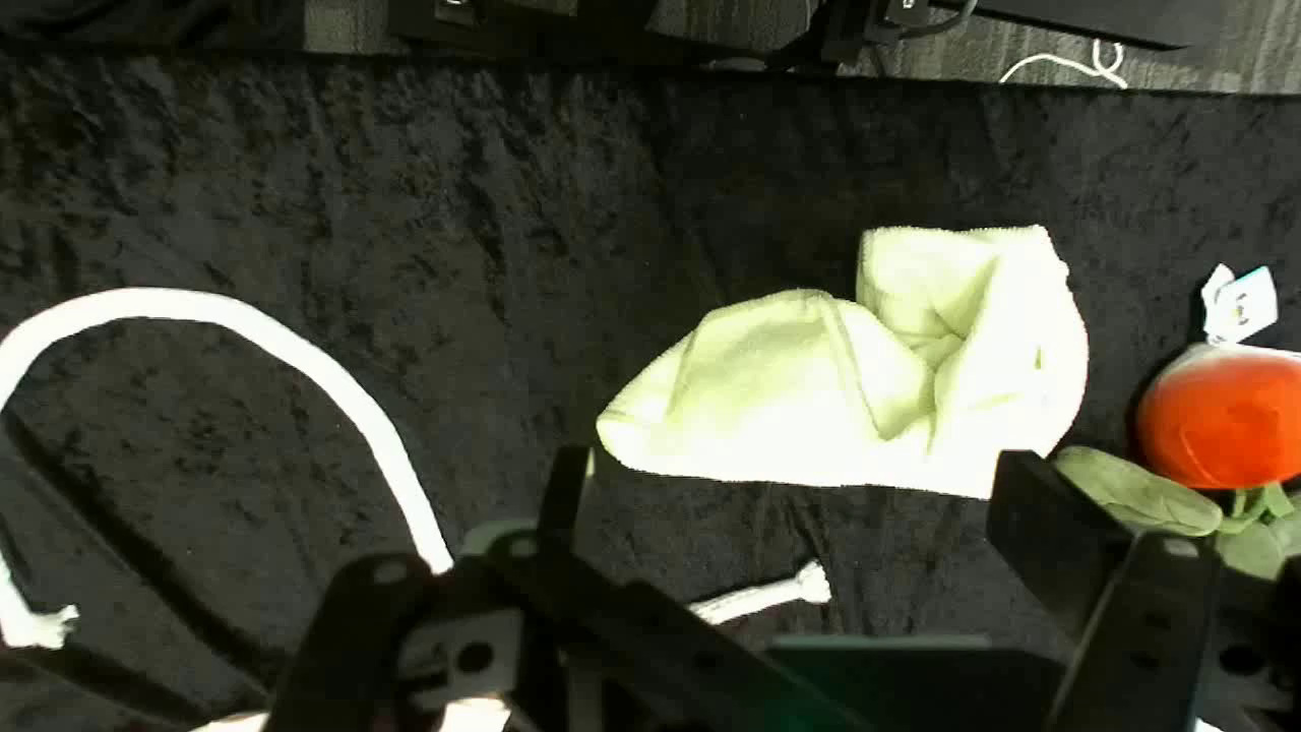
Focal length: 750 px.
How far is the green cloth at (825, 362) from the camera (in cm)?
35.6
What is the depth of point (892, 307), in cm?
36.6
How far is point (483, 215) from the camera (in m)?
0.365
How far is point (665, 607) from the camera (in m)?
0.094
